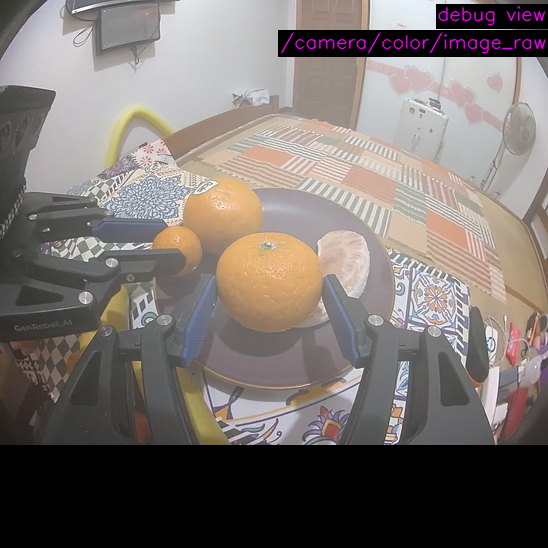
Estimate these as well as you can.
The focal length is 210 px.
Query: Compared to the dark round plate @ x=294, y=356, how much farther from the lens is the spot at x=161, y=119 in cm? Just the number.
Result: 101.5
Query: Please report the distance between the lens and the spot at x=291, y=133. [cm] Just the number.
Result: 95.2
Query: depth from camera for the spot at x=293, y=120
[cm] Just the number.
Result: 111.1
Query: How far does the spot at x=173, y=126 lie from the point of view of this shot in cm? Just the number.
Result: 127.1
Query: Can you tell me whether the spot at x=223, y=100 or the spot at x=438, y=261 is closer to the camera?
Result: spot at x=438, y=261
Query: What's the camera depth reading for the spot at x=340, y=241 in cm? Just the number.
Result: 17.4
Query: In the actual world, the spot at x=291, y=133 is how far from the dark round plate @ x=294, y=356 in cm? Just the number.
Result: 99.8
